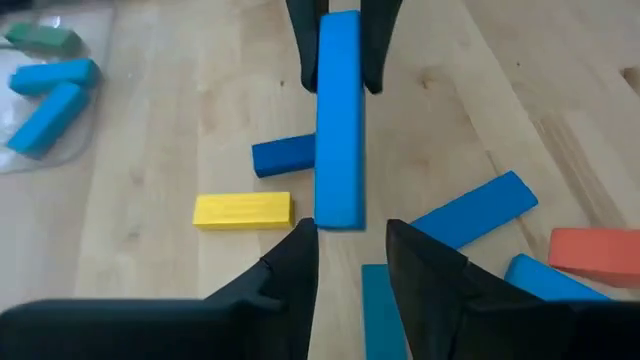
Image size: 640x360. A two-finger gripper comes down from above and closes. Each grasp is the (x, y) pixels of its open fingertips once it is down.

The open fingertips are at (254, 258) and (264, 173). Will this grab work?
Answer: No

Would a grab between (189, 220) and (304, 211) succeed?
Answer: Yes

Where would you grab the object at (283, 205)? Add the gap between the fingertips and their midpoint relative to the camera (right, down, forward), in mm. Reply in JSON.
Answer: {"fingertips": [[244, 243], [249, 185]], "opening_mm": 47, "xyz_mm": [-57, 23, 247]}

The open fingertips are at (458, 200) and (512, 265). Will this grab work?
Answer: No

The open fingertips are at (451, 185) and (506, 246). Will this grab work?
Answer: Yes

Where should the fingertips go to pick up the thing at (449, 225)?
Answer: [[452, 187], [497, 248]]

